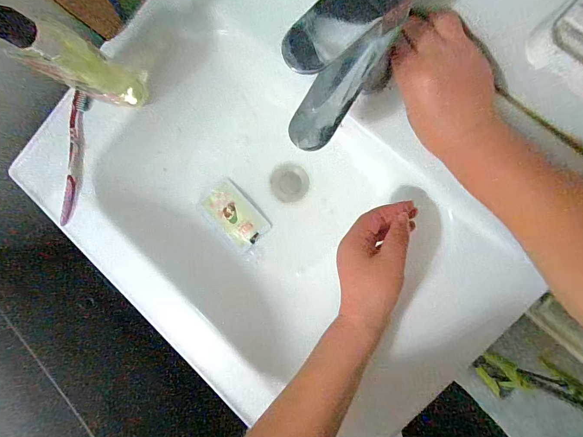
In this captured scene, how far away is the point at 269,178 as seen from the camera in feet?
1.712

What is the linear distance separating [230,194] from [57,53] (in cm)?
28.0

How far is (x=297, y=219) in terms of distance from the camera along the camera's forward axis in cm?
51.5

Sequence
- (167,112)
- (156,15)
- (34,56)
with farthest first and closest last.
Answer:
(167,112) → (156,15) → (34,56)

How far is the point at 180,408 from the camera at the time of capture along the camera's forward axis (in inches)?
19.12

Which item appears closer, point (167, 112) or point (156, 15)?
point (156, 15)

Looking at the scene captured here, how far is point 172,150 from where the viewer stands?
0.490 m

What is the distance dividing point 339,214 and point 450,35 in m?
0.268

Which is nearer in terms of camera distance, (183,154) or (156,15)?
(156,15)

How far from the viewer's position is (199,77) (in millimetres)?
471

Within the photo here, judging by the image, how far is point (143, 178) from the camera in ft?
1.561

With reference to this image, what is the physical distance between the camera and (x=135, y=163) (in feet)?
1.538

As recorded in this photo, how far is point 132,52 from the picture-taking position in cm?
42.9

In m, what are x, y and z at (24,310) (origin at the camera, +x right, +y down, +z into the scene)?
(-0.345, 0.119, 0.403)

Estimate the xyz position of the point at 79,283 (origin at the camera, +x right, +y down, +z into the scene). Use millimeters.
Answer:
(-313, 96, 466)

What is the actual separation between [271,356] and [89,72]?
1.338 ft

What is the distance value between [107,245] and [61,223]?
2.84 inches

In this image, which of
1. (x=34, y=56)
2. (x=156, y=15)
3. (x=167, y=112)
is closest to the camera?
(x=34, y=56)

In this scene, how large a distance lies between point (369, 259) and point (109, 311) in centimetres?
40.6

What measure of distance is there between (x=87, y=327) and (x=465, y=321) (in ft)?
1.636

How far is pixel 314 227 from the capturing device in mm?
510

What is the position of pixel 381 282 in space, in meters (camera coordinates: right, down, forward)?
(0.085, 0.061, 0.322)

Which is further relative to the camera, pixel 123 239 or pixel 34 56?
pixel 123 239
